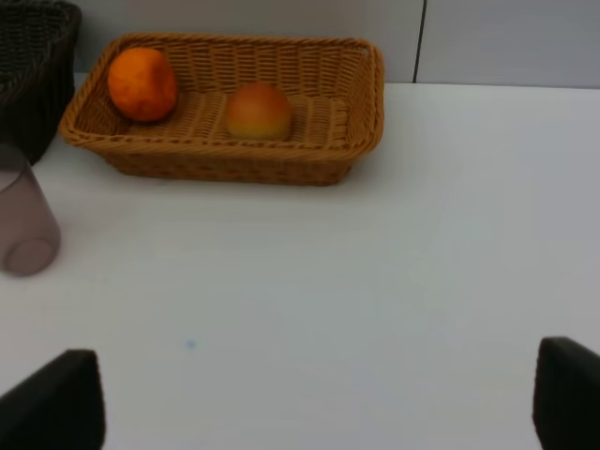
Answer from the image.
| the tan basket depth estimate (mm) | 514 |
| length of the tan basket (mm) | 295 |
